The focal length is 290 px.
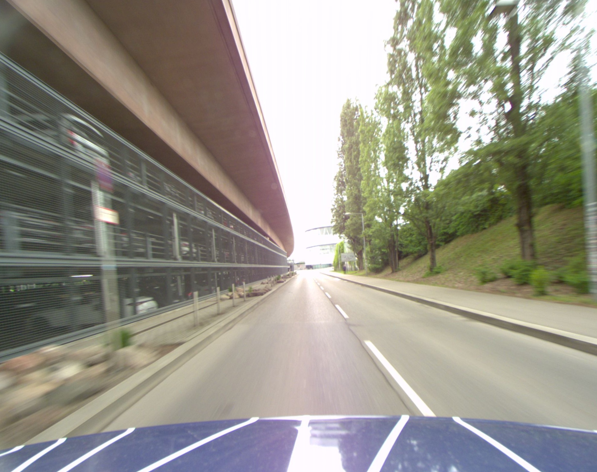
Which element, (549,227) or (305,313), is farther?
(549,227)

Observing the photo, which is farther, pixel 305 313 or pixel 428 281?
pixel 428 281

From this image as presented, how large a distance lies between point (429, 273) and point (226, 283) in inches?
604

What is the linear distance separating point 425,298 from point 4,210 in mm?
12443

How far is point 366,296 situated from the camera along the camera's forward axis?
15.0 meters

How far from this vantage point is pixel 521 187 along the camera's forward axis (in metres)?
12.8

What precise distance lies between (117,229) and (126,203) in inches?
40.9

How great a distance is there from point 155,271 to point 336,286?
16026mm

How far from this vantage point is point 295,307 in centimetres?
1233

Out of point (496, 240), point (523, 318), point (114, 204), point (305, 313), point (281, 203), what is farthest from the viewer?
point (281, 203)

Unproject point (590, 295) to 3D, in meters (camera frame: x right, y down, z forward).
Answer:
(9.52, 1.92, 9.07)

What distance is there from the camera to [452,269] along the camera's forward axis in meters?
20.9

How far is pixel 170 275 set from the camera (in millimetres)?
11961

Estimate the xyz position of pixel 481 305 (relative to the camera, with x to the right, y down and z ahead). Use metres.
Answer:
(6.07, 2.28, 9.26)

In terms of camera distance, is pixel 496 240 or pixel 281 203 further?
pixel 281 203

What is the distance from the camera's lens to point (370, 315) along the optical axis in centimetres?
938

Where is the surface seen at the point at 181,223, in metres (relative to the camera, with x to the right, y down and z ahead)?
(-5.33, -0.52, 13.79)

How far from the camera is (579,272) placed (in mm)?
9645

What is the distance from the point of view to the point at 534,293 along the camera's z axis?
32.0 ft

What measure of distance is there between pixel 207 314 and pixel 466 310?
894cm

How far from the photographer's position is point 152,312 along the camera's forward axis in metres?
10.3

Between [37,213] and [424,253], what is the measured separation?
1257 inches

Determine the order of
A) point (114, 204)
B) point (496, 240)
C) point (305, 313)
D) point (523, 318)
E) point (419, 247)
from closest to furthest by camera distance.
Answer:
point (523, 318), point (114, 204), point (305, 313), point (496, 240), point (419, 247)
